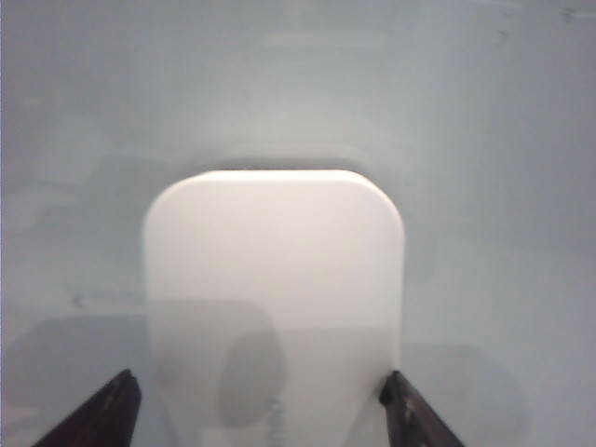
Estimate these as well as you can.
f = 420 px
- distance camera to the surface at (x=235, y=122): 11.4 centimetres
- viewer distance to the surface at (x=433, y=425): 8.4 centimetres
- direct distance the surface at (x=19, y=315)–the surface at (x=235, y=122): 9.4 centimetres
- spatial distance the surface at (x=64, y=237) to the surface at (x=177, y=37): 6.7 centimetres
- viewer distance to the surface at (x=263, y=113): 11.2 centimetres
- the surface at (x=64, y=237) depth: 12.6 centimetres
